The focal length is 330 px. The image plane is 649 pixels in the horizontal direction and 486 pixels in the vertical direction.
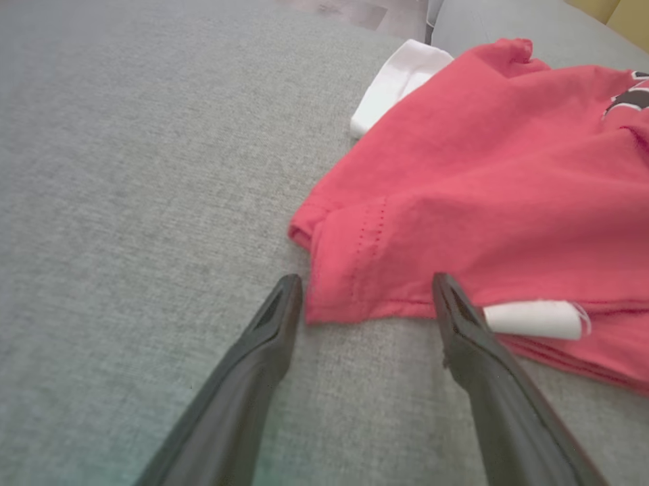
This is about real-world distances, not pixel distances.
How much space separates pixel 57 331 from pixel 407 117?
0.14 meters

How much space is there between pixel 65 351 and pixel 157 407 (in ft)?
0.10

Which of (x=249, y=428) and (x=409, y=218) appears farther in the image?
(x=409, y=218)

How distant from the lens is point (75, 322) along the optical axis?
9.7cm

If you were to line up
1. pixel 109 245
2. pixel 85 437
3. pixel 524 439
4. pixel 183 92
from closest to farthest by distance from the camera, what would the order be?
1. pixel 524 439
2. pixel 85 437
3. pixel 109 245
4. pixel 183 92

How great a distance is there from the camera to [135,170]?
13.3cm

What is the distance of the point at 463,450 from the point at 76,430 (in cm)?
9.9

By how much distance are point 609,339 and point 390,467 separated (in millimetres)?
81

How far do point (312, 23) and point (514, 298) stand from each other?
0.871 ft

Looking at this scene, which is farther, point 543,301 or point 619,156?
point 619,156

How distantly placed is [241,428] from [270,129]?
13.0cm

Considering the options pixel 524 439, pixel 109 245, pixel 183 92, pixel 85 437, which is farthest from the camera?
pixel 183 92

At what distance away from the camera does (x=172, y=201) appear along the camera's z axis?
0.411 ft

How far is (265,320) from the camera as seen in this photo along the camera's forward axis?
88 millimetres

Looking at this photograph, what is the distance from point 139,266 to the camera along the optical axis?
0.355 feet

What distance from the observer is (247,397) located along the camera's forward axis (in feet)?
0.22

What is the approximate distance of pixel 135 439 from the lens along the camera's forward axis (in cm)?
8.2

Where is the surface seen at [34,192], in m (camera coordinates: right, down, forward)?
(-0.099, -0.017, 0.122)

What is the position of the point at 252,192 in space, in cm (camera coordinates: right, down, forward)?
(-2.7, -1.9, 13.3)

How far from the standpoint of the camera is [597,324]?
9.7 cm

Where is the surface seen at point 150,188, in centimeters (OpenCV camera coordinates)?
(-6.3, -2.0, 12.8)

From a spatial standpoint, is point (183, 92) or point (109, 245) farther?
point (183, 92)

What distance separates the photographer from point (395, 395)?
9.1 centimetres
